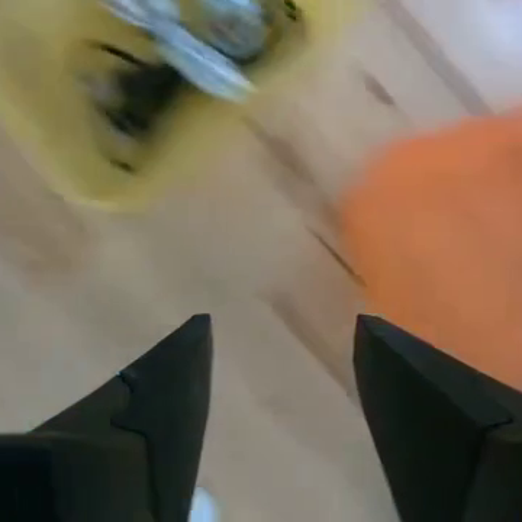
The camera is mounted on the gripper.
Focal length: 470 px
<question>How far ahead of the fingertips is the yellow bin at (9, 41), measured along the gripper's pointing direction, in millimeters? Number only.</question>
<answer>177</answer>
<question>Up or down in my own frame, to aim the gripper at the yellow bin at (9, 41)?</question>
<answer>up</answer>
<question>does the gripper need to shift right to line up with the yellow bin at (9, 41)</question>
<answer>No.</answer>
